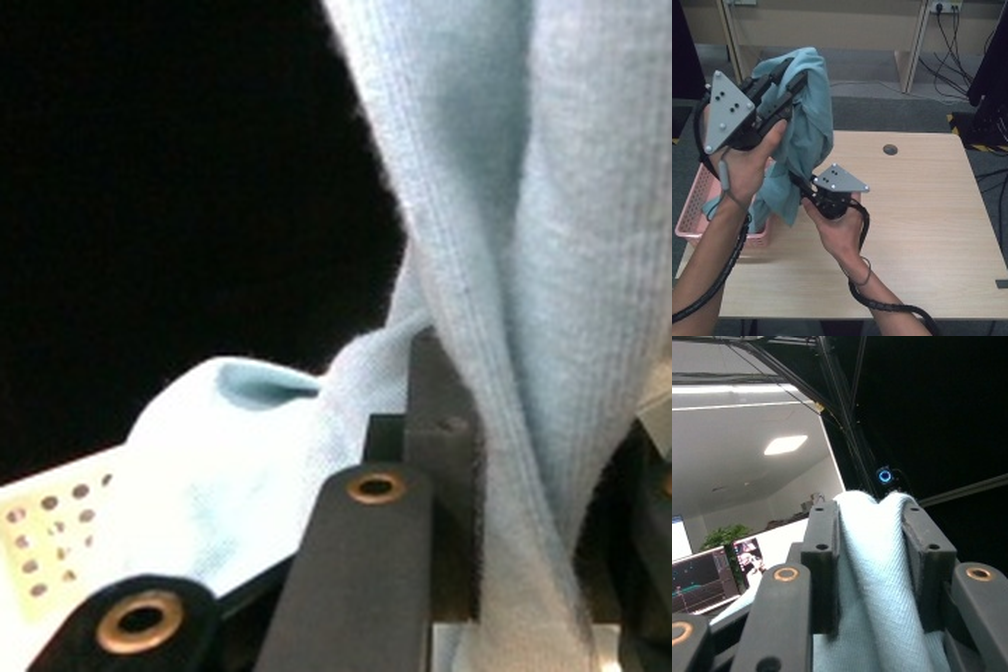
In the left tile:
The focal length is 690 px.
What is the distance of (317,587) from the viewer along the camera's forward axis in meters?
0.059

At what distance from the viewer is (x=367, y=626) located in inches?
2.13

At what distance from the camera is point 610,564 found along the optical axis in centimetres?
7.6

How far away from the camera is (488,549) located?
0.075m

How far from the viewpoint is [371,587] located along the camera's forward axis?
58mm

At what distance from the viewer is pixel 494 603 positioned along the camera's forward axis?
0.077 meters

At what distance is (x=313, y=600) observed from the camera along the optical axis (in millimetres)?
57

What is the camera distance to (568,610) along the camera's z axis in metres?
0.074

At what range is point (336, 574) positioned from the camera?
0.198 feet
